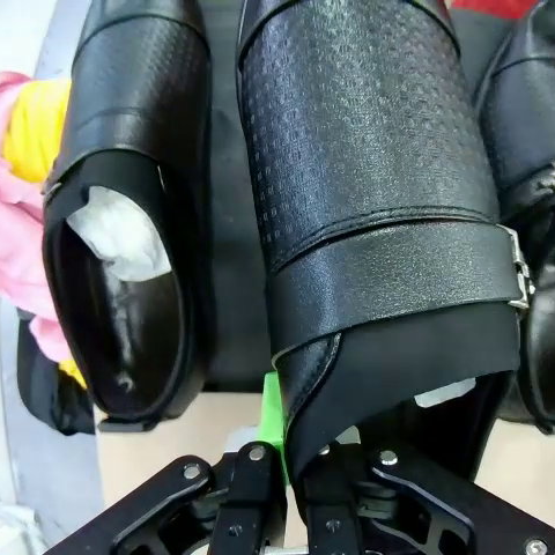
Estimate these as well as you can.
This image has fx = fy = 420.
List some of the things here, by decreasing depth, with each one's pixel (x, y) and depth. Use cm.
1. black cloth: [51, 396], 74.1 cm
2. yellow cloth: [32, 135], 49.5 cm

